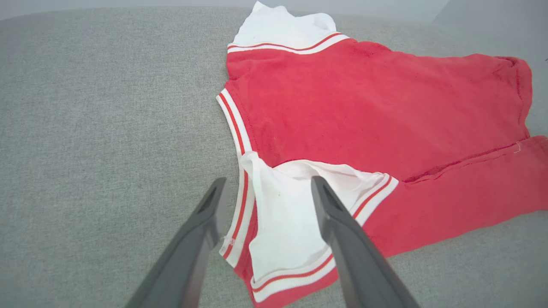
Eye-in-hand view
**Question:** Let me know the depth of the point at x=458, y=104.
[1] 10.8 in [2] 18.5 in
**Answer:** 1

**Question:** Where along the depth axis is the point at x=48, y=56, counting from the camera?
[1] 6.2 in [2] 19.9 in [3] 9.2 in [4] 13.5 in
**Answer:** 3

**Question:** What's the length of the vector from the point at x=67, y=153 to the point at x=407, y=143?
[1] 26.8 in [2] 13.7 in
**Answer:** 2

**Question:** I'd like the distance from the camera to the point at x=407, y=143.
[1] 13.2 in [2] 9.2 in
**Answer:** 2

**Question:** So is the point at x=191, y=235 further from the camera than 6 in, would you say?
[1] Yes [2] No
**Answer:** 2

**Question:** What distance separates the point at x=48, y=56 from the point at x=458, y=104?
[1] 20.4 in [2] 30.7 in
**Answer:** 1

**Question:** Distance between the point at x=66, y=94 and the point at x=181, y=164 please
[1] 6.0 in [2] 8.5 in
**Answer:** 1

